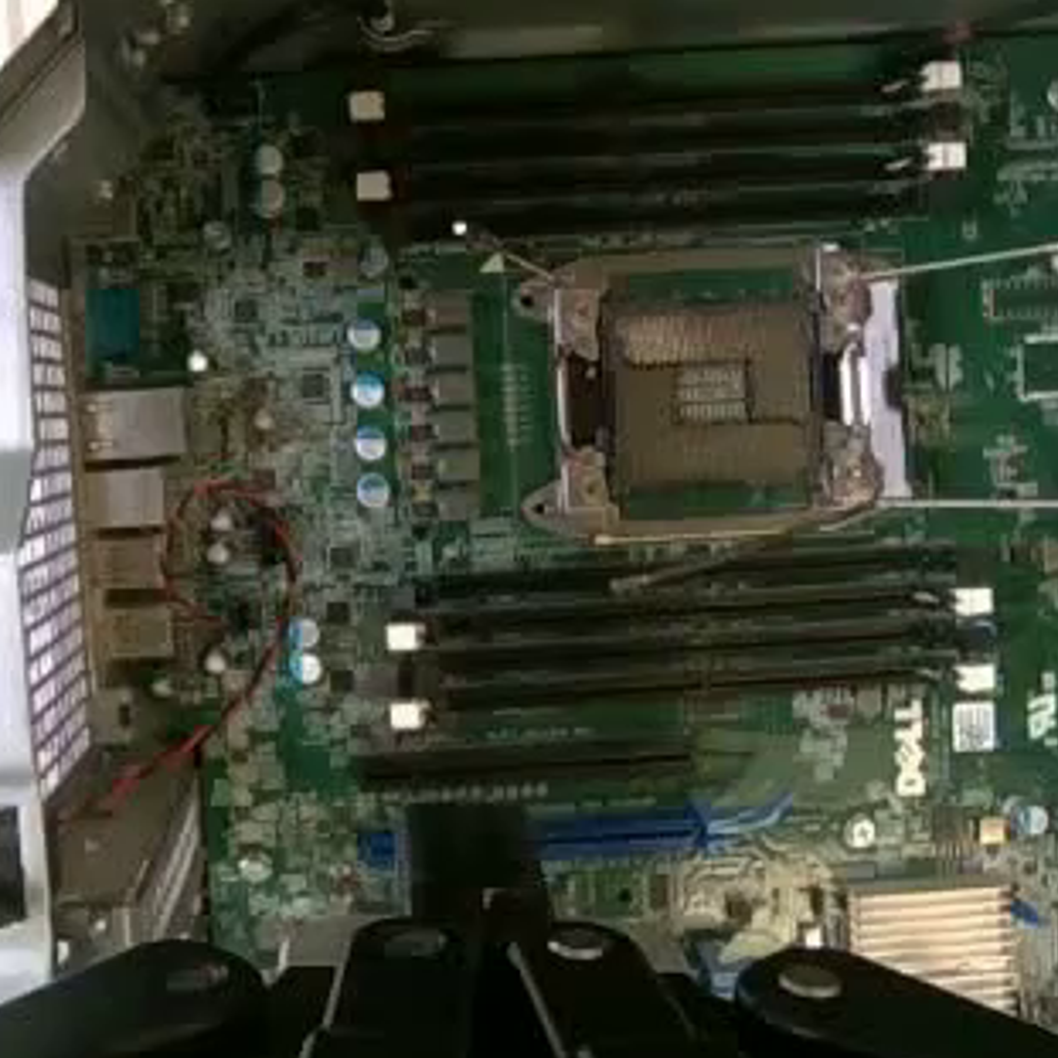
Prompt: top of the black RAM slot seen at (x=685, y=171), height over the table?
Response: 1.9 centimetres

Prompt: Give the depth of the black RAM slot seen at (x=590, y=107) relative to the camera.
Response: 35.5 centimetres

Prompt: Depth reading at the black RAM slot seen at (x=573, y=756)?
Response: 36.0 centimetres

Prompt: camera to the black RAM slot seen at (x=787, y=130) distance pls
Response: 35.5 centimetres

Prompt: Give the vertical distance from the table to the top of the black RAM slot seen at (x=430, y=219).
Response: 1.7 centimetres

